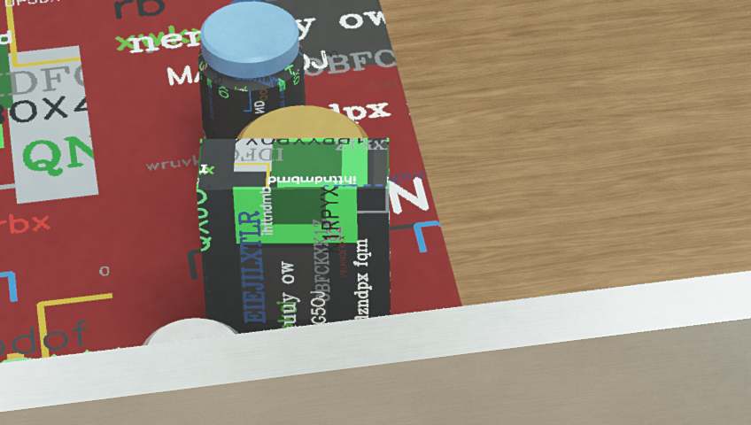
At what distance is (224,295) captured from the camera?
1403mm

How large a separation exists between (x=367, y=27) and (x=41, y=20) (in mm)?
206

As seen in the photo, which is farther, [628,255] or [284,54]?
[628,255]

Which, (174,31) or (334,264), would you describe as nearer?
(334,264)

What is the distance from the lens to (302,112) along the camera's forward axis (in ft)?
4.86

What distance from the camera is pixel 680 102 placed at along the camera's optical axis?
3023 mm

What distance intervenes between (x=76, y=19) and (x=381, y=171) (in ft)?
1.39

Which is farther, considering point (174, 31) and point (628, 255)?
point (628, 255)

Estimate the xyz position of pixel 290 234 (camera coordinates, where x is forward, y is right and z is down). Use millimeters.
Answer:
(1374, -43, 11)

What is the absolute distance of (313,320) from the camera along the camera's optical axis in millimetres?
1414

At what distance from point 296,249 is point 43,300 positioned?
0.702 ft

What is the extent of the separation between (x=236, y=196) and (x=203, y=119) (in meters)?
0.21

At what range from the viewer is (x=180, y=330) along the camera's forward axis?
132.3cm

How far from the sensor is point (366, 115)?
5.418ft

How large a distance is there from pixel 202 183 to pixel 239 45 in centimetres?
18.2

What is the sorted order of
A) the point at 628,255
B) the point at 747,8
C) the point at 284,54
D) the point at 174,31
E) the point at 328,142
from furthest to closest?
the point at 747,8 → the point at 628,255 → the point at 174,31 → the point at 284,54 → the point at 328,142

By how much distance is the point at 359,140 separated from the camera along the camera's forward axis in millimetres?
1380

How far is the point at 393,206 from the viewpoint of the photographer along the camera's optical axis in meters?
1.59

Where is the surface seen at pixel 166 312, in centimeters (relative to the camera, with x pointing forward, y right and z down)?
(152.6, -11.7, 5.6)

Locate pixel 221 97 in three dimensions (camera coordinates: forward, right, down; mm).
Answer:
(1532, -86, -64)

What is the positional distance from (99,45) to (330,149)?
37.0 centimetres

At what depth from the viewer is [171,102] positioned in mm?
1663

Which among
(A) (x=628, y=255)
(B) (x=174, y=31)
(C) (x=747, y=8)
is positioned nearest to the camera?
(B) (x=174, y=31)
